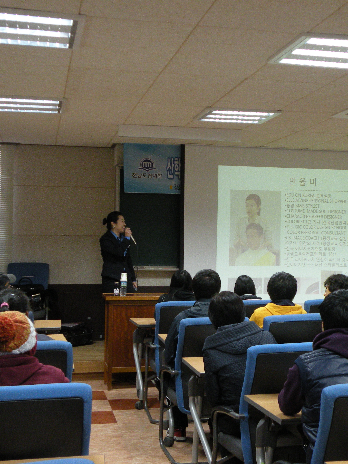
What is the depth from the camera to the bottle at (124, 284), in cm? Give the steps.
Edges: (124, 271), (123, 296)
Actual size across the line of sight ≈ 23.9 cm
Size in the image = √((124 - 123)² + (296 - 271)²) = 25 px
Focal length ≈ 750 px
Distance = focal length · actual size / size in the image = 750 · 23.9 / 25 = 717.0 cm
